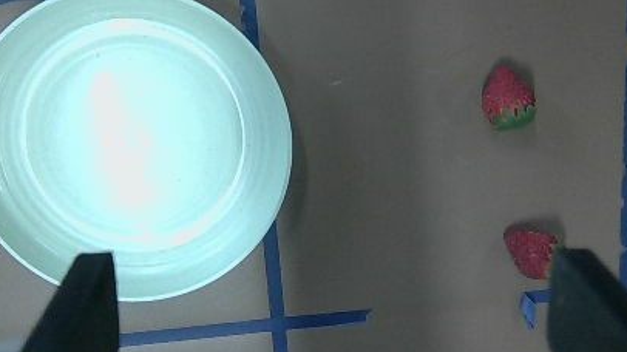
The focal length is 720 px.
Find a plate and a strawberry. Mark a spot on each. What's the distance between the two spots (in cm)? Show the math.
Plate: at (124, 128), depth ≈ 45.1 cm
Strawberry: at (508, 98), depth ≈ 43.8 cm
Offset across the image ≈ 23.7 cm
Depth offset = 45.1 - 43.8 = 1.3 cm
Straight-line distance = √(offset across the image² + depth offset²) = √(23.7² + 1.3²) = 23.7 cm
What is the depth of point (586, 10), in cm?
44.9
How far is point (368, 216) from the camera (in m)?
0.477
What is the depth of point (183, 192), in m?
0.461
